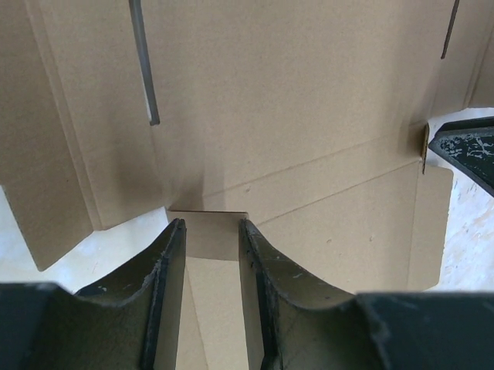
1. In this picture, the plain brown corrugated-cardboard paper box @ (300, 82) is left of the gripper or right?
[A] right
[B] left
A
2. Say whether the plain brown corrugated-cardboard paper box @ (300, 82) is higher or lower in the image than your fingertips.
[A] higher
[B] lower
A
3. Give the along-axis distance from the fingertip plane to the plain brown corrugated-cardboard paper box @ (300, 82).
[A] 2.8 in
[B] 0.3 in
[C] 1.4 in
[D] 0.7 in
A
